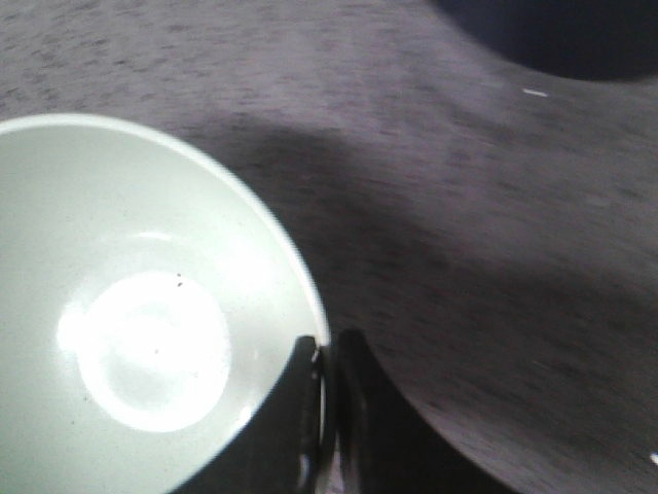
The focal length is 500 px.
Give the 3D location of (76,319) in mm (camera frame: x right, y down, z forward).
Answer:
(-80, 27, 164)

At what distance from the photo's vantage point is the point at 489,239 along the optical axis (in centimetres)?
19.2

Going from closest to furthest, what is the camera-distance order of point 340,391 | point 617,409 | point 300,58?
point 340,391 < point 617,409 < point 300,58

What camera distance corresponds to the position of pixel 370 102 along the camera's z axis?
203 mm

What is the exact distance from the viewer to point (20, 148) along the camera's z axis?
124 mm

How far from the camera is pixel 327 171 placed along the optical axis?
0.204 meters

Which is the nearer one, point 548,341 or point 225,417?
point 225,417

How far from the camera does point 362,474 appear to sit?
0.065m

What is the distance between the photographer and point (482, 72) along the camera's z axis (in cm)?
19.7

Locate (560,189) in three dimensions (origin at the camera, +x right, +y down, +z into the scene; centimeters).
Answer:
(8.7, -1.7, 18.9)

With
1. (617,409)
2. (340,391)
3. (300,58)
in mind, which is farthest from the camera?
(300,58)

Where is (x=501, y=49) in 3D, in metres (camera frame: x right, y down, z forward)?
(0.065, -0.069, 0.189)

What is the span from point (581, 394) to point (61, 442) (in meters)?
0.175

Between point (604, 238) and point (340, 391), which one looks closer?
point (340, 391)

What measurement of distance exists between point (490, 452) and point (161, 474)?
0.115 metres

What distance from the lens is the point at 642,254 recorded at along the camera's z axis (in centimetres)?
18.3

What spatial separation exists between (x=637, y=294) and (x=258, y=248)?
0.138 m

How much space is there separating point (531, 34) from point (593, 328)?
0.347 ft

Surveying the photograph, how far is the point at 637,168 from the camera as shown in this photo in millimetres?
186

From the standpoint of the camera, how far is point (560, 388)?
0.606 feet

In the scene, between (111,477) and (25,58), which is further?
(25,58)

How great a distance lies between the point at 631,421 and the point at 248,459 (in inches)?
6.57

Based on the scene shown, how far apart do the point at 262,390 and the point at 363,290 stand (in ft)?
0.198
